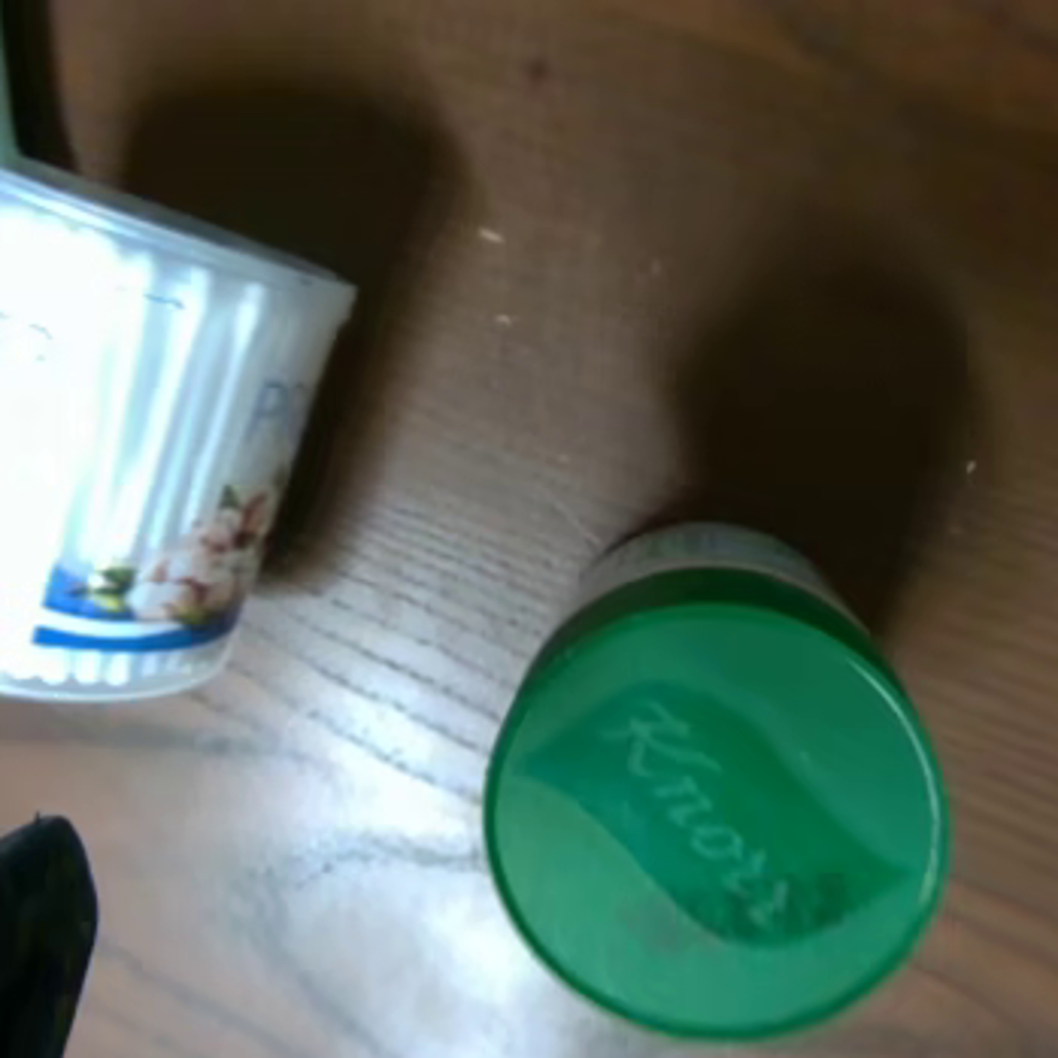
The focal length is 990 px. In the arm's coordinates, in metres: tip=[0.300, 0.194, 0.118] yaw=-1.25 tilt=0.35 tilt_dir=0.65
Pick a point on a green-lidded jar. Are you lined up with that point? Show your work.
Green-lidded jar: pixel (716, 807)
Where the gripper would land: (606, 764)
Error right in the image ≈ 0.015 m
Error up in the image ≈ -0.005 m
Image right, in the arm's axes = (cos(yaw), sin(yaw)) = (cos(-1.25), sin(-1.25)) = (0.315, -0.949)
Image up, in the arm's axes = (-sin(yaw), cos(yaw)) = (0.949, 0.315)
Move = error right * image right + error up * image up = 0.015 * (0.315, -0.949) + (-0.005) * (0.949, 0.315) = (0.000, -0.016) m
Goal = tip + move = (0.300, 0.194) + (0.000, -0.016) = (0.300, 0.178) m
Length of the move = sqrt(0.000^2 + (-0.016)^2) = 0.016 m
Lined up (within 0.02 m)? 0.016 < 0.02, so yes
